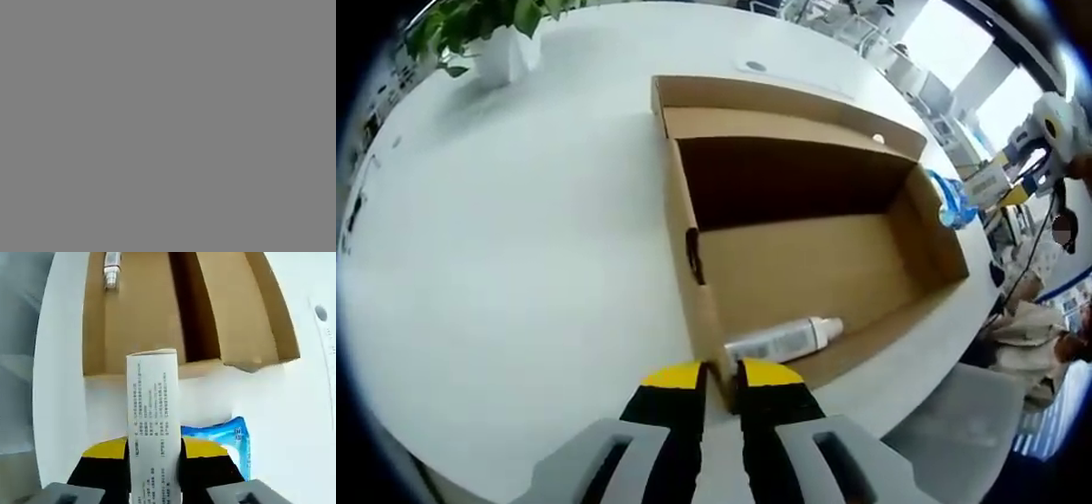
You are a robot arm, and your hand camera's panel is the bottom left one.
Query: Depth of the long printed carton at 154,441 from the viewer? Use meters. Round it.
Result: approx. 0.09 m
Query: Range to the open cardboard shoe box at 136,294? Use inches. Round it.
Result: approx. 12 in
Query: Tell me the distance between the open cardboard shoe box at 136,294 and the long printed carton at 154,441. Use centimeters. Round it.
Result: approx. 27 cm
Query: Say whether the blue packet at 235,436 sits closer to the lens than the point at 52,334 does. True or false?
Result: true
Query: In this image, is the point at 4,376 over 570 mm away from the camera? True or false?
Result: false
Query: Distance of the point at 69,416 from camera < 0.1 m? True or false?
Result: false
